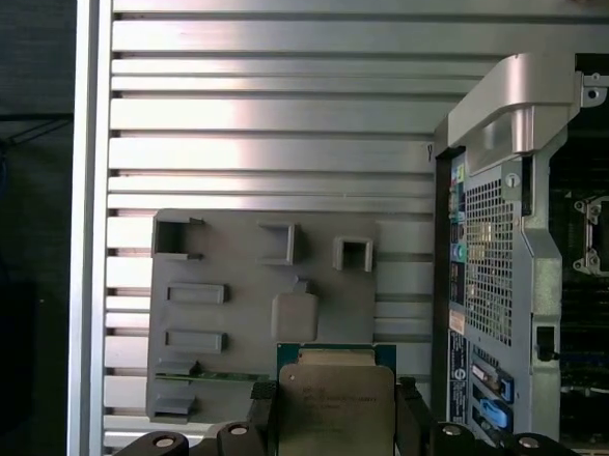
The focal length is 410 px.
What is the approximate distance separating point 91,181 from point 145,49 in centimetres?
14.6

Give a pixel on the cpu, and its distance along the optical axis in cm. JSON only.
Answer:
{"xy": [334, 421], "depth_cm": 14.9}

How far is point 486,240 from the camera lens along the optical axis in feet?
0.990

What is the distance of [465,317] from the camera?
34.1cm

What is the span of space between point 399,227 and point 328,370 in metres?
0.273

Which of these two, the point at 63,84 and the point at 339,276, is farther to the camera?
the point at 63,84

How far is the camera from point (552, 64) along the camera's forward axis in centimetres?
23.3

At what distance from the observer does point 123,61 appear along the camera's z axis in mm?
423

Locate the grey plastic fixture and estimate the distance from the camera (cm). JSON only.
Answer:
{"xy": [261, 296], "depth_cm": 40.0}

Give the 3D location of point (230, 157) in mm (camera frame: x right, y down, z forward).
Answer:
(-73, -71, 414)

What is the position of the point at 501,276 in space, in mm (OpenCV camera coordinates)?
(133, 32, 273)

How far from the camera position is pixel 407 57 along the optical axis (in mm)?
411

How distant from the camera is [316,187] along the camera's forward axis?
0.410 metres

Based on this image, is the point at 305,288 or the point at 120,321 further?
the point at 120,321

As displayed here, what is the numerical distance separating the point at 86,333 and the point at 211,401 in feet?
0.476

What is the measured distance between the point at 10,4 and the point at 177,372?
5.022ft

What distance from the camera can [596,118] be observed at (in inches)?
12.70

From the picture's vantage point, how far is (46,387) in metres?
1.263

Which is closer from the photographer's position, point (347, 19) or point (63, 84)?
point (347, 19)
